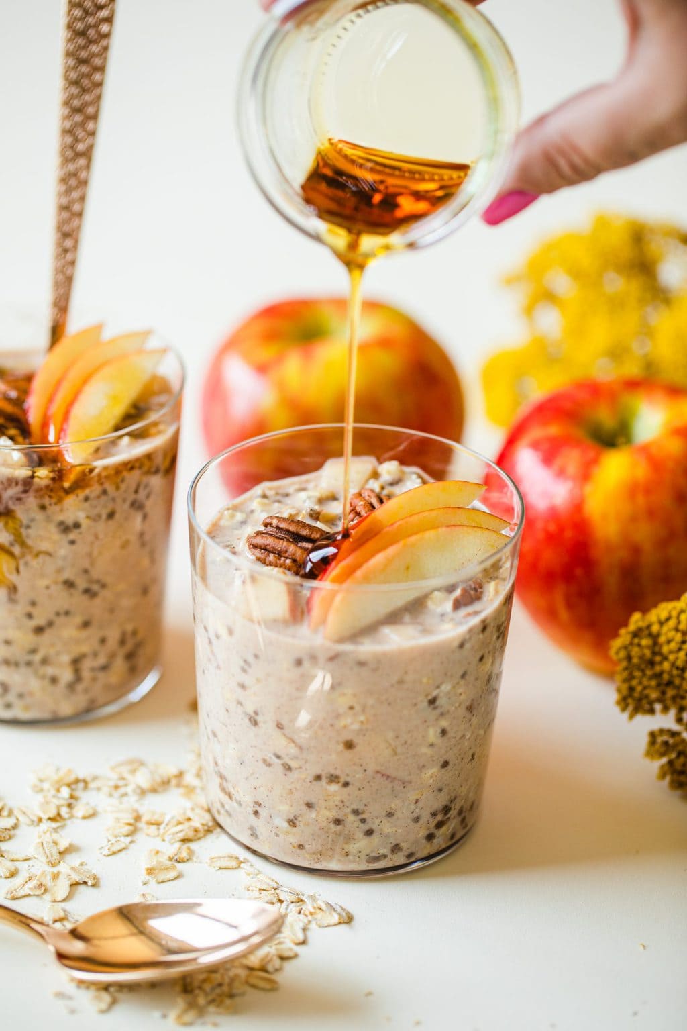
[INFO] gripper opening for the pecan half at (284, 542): 0.6 inches
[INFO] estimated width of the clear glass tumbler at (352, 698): 3.0 inches
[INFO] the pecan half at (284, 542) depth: 18.1 inches
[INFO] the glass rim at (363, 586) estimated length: 3.2 inches
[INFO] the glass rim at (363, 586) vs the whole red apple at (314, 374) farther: The whole red apple
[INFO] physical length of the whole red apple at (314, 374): 3.4 inches
